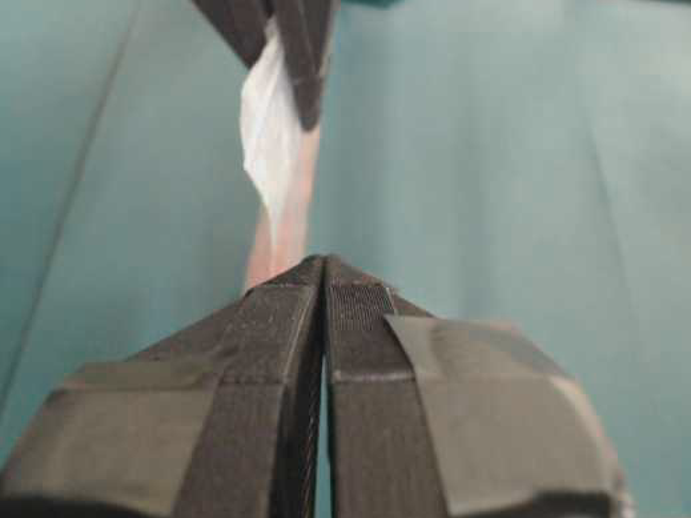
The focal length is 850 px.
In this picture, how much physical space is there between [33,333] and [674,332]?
0.376 m

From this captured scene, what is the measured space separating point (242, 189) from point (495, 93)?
8.96 inches

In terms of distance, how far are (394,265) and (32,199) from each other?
0.770 ft

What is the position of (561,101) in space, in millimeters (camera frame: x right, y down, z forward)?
(170, -124, 664)

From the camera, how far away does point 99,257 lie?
1.680ft

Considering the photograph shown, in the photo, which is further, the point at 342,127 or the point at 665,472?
the point at 342,127

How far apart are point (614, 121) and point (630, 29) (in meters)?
0.141

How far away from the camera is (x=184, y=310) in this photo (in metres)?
0.491

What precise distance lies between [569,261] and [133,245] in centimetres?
27.6

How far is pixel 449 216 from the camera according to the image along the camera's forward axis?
56.4 centimetres

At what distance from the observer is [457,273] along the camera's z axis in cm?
53.1

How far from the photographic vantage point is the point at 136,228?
53.1 centimetres

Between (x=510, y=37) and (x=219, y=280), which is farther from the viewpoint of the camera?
(x=510, y=37)

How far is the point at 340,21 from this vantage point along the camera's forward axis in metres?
0.711

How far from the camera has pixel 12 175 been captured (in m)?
0.553

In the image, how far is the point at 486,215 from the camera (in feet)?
1.866

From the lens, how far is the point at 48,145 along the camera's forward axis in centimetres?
57.6

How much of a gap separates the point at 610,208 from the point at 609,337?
11.5 centimetres

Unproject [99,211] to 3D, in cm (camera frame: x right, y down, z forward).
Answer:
(-15.7, -3.1, 53.9)

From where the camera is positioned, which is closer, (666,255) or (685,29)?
(666,255)

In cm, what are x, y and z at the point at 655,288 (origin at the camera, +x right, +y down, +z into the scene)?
(19.7, 1.9, 53.9)
